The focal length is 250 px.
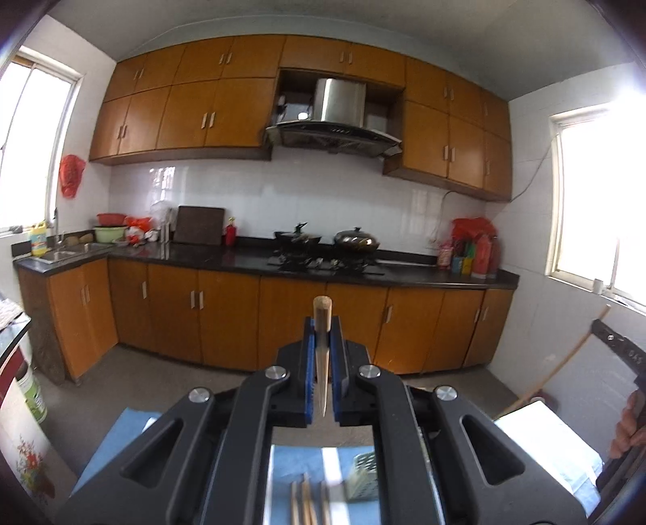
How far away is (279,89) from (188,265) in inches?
54.39

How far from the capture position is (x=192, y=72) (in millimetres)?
1222

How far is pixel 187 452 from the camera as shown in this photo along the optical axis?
42 mm

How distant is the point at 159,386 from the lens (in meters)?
1.17

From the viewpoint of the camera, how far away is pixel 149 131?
1289 mm

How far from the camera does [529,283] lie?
4.638 feet

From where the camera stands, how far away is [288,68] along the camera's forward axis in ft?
4.30

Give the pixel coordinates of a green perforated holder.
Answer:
(363,481)

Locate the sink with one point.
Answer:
(61, 255)

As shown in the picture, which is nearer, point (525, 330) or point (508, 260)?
point (525, 330)

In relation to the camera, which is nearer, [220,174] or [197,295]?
[197,295]

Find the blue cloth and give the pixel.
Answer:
[121,440]

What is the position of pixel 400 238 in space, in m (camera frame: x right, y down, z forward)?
(0.655, -0.214, 1.991)

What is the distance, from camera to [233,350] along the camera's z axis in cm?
145.1

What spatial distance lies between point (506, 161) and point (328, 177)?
1.58m

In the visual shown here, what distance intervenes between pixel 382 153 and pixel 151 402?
2284mm

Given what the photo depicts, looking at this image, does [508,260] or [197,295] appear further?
[508,260]

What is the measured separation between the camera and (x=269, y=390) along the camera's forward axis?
0.07m

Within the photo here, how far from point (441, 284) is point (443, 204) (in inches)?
34.26

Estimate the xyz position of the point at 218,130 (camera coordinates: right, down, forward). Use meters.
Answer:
(-0.677, -0.873, 1.355)
